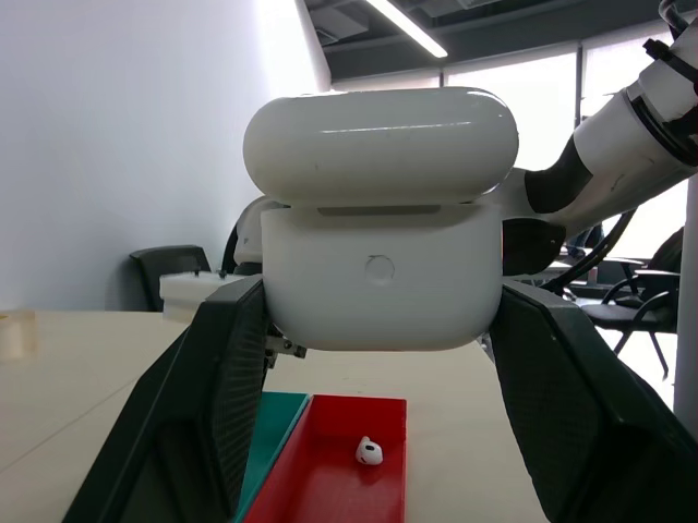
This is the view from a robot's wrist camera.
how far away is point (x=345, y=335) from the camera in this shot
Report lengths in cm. Maybe 8.7 centimetres.
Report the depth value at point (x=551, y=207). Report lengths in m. It's roughly 0.291 metres from the lens.
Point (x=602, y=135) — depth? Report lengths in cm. I'd estimate 26.7 centimetres.
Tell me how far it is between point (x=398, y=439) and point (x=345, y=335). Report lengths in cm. My estimate is 28.9 centimetres.
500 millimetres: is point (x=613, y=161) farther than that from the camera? No
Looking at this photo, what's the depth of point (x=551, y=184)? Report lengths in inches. Point (x=551, y=184) sits about 11.4 inches away.
